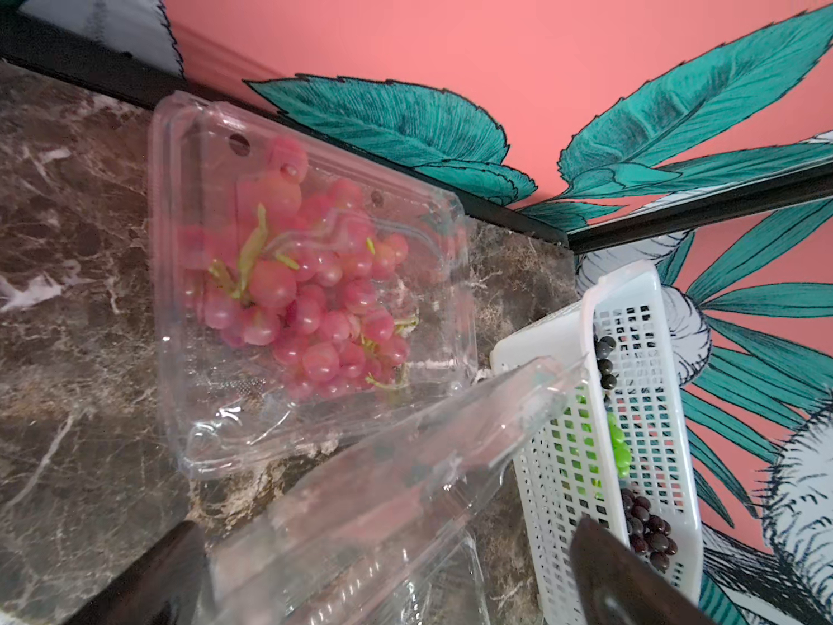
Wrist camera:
- Which side of the image would the container at (372, 355) move toward on its way to the white basket at (566, 467), the left or the right?
- right
- Image question: is the white basket at (566, 467) up or down from the container at (372, 355)?
- down
